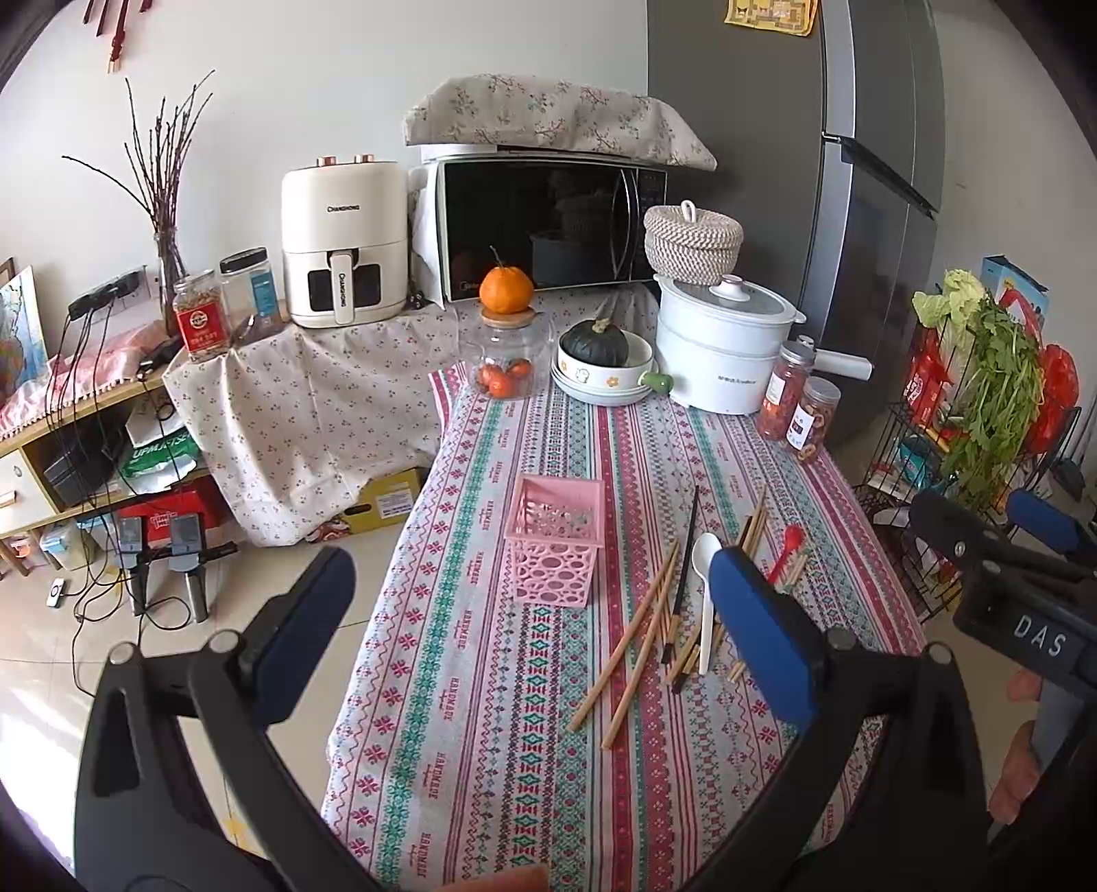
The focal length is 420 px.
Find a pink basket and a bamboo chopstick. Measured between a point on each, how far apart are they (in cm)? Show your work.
Pink basket: pixel (554, 562), depth ~ 32.8 cm
Bamboo chopstick: pixel (668, 562), depth ~ 40.1 cm
Gap across the image ~ 12.6 cm
Depth gap = 40.1 - 32.8 = 7.3 cm
Distance = sqrt(gap across the image**2 + depth gap**2) = sqrt(12.6**2 + 7.3**2) = 14.6 cm
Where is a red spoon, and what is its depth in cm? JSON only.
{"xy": [794, 537], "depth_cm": 41.0}
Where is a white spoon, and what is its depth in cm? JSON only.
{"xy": [703, 543], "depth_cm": 40.7}
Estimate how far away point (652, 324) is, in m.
0.892
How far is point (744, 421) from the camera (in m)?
0.612
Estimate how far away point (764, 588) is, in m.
0.080
